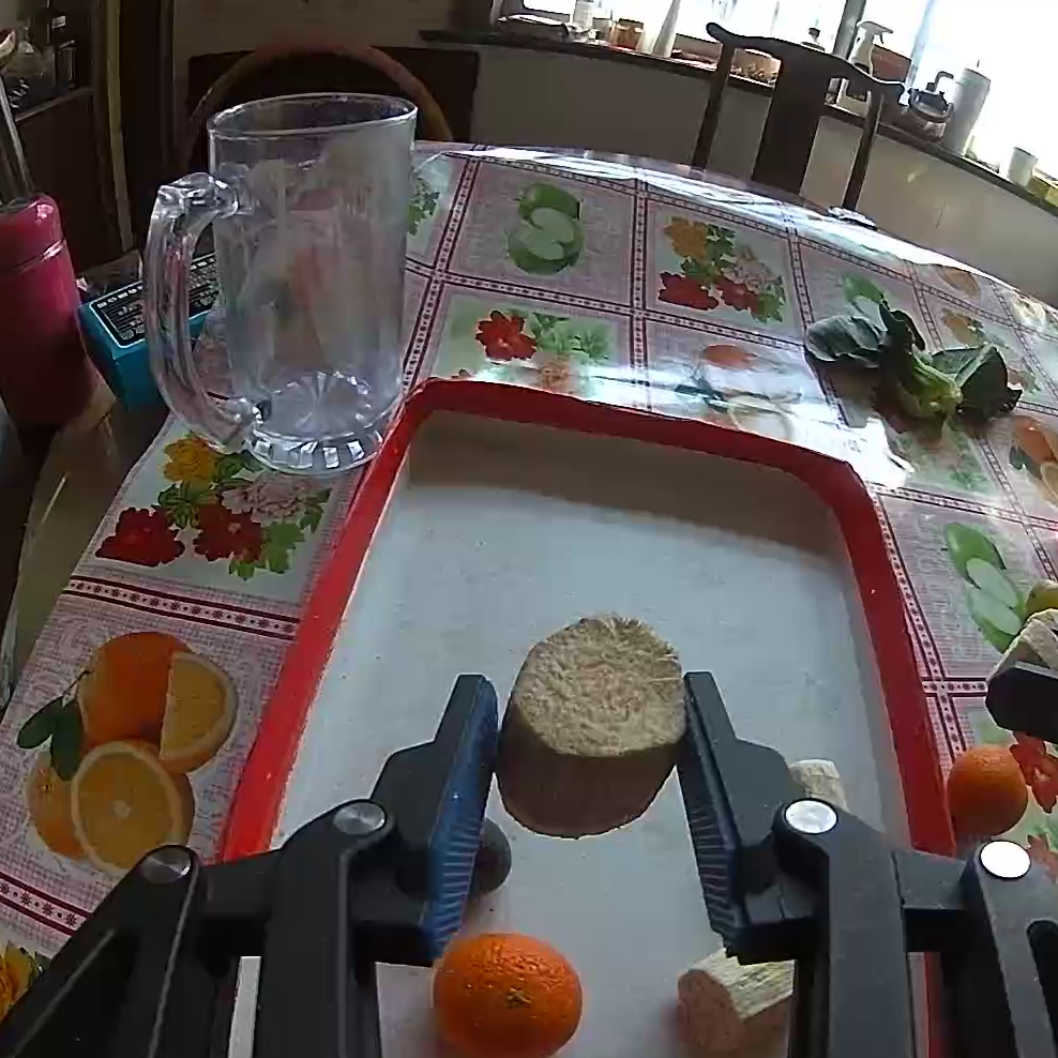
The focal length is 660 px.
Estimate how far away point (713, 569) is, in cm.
26.9
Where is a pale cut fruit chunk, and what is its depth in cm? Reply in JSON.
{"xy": [593, 722], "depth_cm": 10.4}
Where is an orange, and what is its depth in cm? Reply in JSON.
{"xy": [504, 993], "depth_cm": 12.1}
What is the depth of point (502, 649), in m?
0.225
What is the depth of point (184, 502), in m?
0.246
